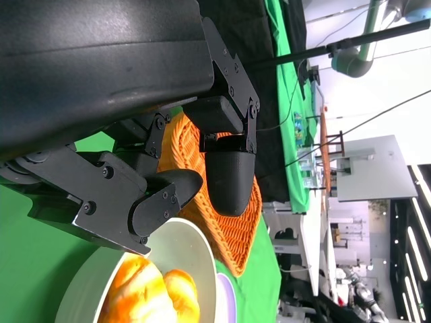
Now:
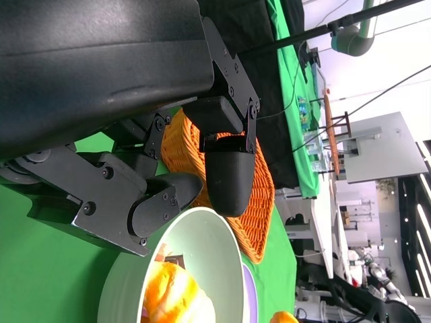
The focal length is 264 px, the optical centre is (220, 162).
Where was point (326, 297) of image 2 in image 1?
[310, 314]
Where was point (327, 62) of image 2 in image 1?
[326, 80]
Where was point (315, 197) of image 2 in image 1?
[305, 213]
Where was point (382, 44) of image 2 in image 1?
[380, 68]
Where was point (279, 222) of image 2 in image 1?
[266, 235]
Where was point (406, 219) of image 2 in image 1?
[396, 241]
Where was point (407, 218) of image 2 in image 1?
[397, 240]
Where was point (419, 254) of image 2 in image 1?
[407, 277]
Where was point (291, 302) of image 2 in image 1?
[273, 317]
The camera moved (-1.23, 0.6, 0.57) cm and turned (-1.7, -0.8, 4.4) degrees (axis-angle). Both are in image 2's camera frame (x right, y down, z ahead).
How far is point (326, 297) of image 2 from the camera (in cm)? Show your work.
In image 1: (310, 314)
Lens distortion: small
Without the rotation = (310, 314) rotated by (1.7, 0.8, -4.4) degrees = (324, 297)
Parallax in x = 324 − 326 = -2 px, too small to triangulate
Estimated depth ≈ 262.3 cm
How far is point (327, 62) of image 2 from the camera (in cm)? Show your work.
In image 1: (326, 80)
Lens distortion: small
Without the rotation = (326, 80) rotated by (1.7, 0.8, -4.4) degrees = (324, 63)
Parallax in x = 324 − 327 = -3 px, too small to triangulate
Estimated depth ≈ 188.2 cm
